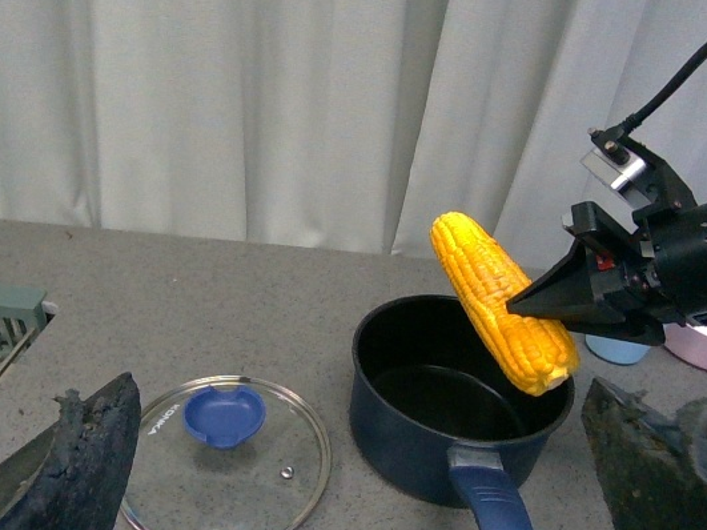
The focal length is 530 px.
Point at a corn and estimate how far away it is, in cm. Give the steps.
Location: (531, 348)
Endpoints: (470, 319), (530, 279)
Size in the image = √((530 − 470)² + (319 − 279)²) = 72 px
Real size ≈ 4.7 cm
Distance = focal length × real size ÷ size in the image = 530 × 4.7 ÷ 72 = 34.6 cm
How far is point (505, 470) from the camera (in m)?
0.341
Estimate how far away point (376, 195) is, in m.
0.672
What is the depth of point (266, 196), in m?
0.703
